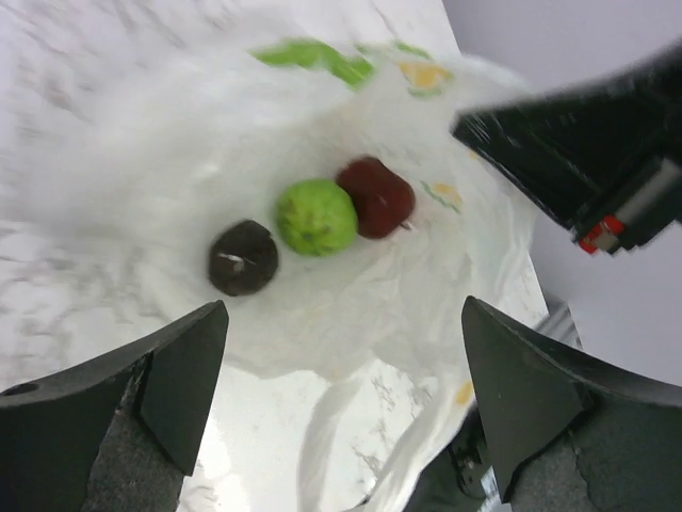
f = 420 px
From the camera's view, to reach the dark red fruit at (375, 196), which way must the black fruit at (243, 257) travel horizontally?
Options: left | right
right
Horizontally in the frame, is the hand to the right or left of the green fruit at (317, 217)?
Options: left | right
right
